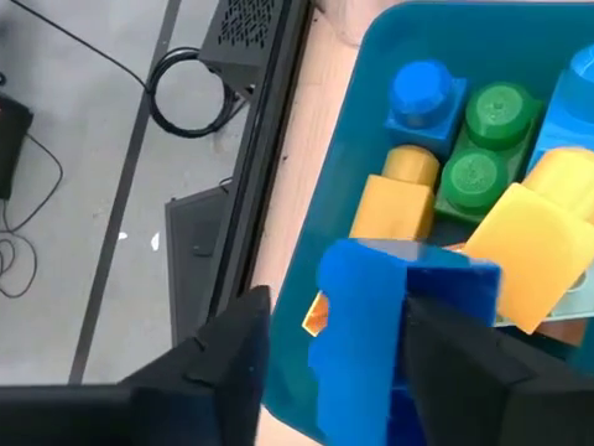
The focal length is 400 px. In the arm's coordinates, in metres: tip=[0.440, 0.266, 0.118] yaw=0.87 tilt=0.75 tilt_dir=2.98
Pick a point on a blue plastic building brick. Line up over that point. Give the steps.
Blue plastic building brick: at (389, 325)
Where the gripper would land: (329, 297)
Error right in the image ≈ 0.018 m
Error up in the image ≈ -0.009 m
Image right, in the arm's axes = (cos(yaw), sin(yaw)) = (cos(0.87), sin(0.87)) = (0.645, 0.764)
Image up, in the arm's axes = (-sin(yaw), cos(yaw)) = (-0.764, 0.645)
Move = error right × image right + error up × image up = 0.018 × (0.645, 0.764) + (-0.009) × (-0.764, 0.645) = (0.018, 0.008) m
Goal = tip + move = (0.440, 0.266) + (0.018, 0.008) = (0.458, 0.274) m
Length of the move = √(0.018² + 0.008²) = 0.01970 m
Lined up before moving (within 0.02 m)? 0.01970 < 0.02, so yes
